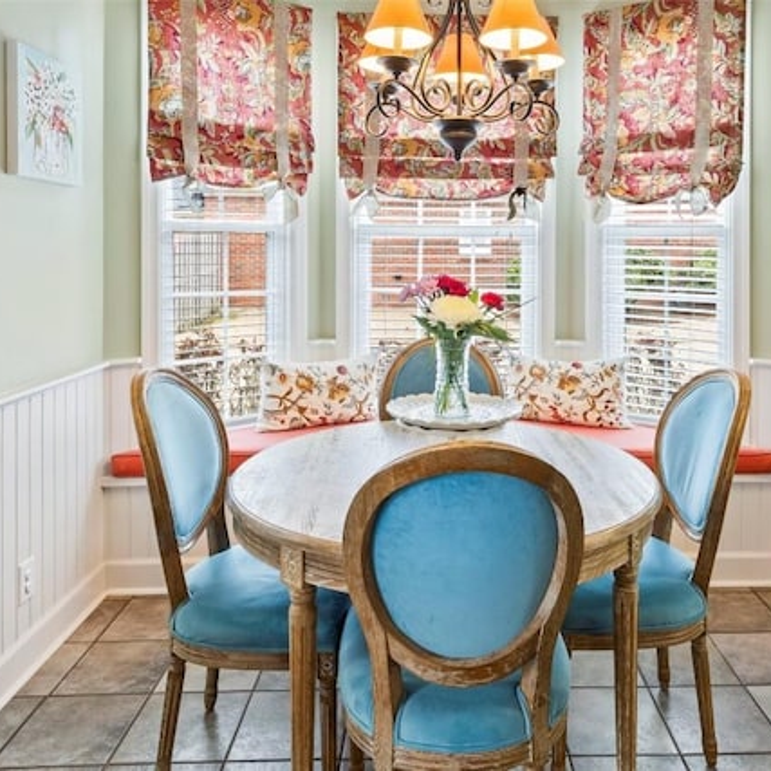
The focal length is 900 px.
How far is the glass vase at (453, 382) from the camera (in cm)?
263.7
